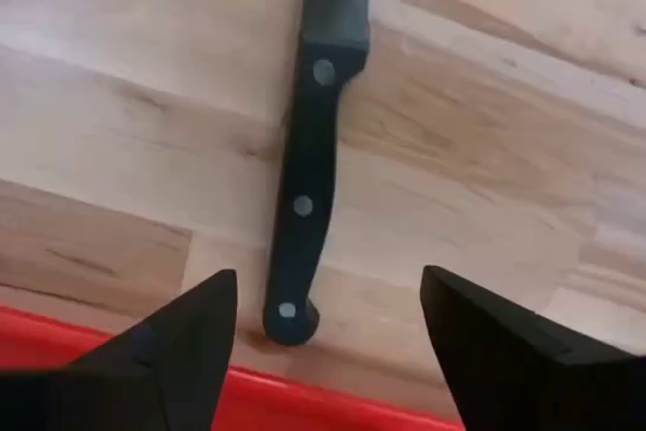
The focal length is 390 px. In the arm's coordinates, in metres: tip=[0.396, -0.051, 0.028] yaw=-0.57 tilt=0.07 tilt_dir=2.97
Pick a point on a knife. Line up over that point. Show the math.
Knife: pixel (309, 190)
Where the gripper would land: (328, 248)
Gap right in the image ≈ -0.007 m
Gap up in the image ≈ 0.020 m
Image right, in the arm's axes = (cos(yaw), sin(yaw)) = (cos(-0.57), sin(-0.57)) = (0.842, -0.540)
Image up, in the arm's axes = (-sin(yaw), cos(yaw)) = (0.540, 0.842)
Move = gap right × image right + gap up × image up = -0.007 × (0.842, -0.540) + 0.020 × (0.540, 0.842) = (0.005, 0.021) m
Target = tip + move = (0.396, -0.051) + (0.005, 0.021) = (0.401, -0.030) m
Length of the move = √(0.005² + 0.021²) = 0.022 m
Lined up before moving (within 0.02 m)? 0.022 ≥ 0.02, so no
